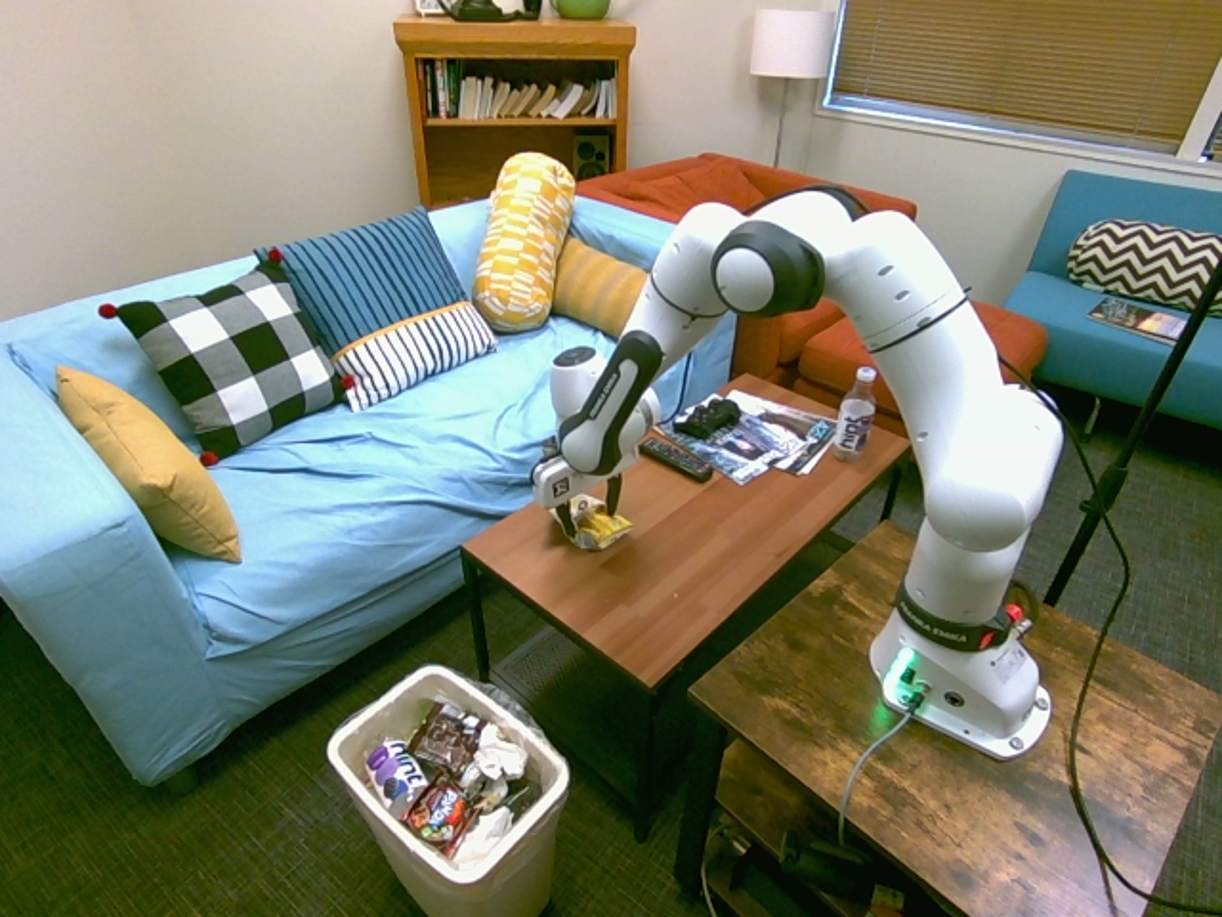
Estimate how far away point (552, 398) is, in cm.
116.9
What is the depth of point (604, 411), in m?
1.02
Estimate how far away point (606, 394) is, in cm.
101.0
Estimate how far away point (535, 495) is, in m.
1.25
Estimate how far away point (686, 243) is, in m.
0.89
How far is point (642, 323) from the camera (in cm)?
96.0
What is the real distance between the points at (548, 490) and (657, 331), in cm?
37.9
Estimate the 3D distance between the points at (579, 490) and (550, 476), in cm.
7.4
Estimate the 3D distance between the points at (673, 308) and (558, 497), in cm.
42.9
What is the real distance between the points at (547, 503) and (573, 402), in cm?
18.7
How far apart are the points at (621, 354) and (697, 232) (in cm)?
18.3
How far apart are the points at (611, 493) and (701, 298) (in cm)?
50.6
